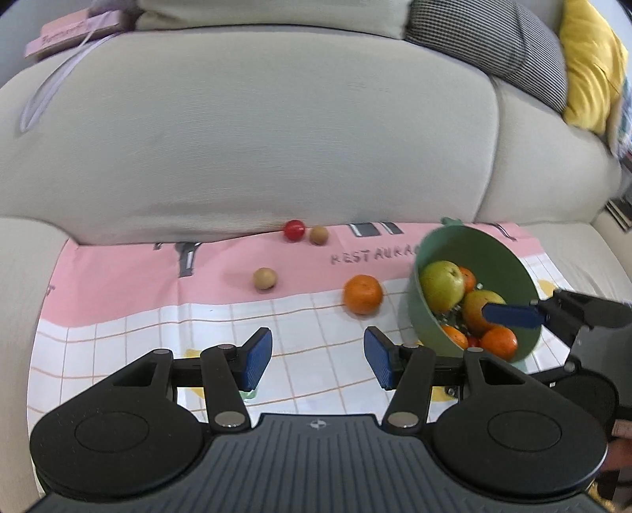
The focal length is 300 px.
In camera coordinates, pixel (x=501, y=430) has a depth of 50 millimetres.
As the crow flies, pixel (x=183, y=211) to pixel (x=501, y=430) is 414 millimetres.
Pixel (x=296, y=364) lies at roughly 305 millimetres from the camera.
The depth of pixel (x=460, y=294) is 332 millimetres.
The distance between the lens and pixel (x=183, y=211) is 375 millimetres.
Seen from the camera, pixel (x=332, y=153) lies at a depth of 387 millimetres.
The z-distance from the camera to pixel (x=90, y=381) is 236 millimetres.
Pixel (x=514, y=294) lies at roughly 349 millimetres from the camera.
